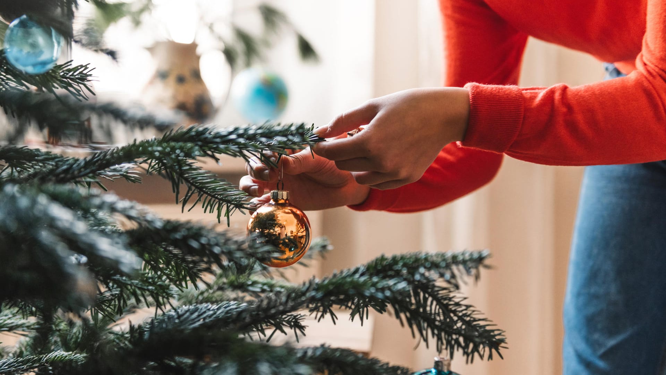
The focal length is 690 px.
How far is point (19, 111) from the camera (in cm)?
51.0
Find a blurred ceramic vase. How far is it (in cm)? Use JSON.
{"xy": [178, 82], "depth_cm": 142.0}
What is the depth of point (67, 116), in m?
0.49
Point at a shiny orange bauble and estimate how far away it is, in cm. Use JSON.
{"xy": [282, 229], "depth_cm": 67.3}
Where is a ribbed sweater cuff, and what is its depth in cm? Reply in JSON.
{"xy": [493, 117], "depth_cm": 72.1}
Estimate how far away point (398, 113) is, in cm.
69.3
